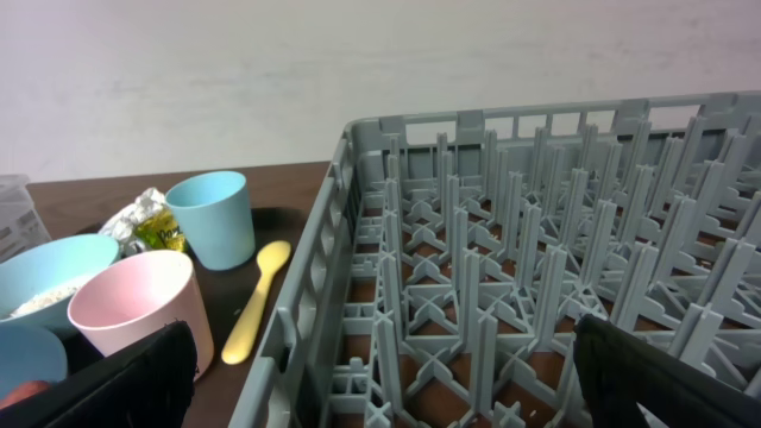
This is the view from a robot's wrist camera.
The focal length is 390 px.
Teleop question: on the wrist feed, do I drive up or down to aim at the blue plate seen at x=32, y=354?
Camera frame says down.
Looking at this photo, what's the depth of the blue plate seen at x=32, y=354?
Roughly 27.9 cm.
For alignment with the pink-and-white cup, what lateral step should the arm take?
18.1 cm left.
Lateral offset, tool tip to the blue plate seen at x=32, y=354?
Just about 25.2 cm left.
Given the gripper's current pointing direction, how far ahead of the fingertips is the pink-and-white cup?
16.6 cm along the approach axis.
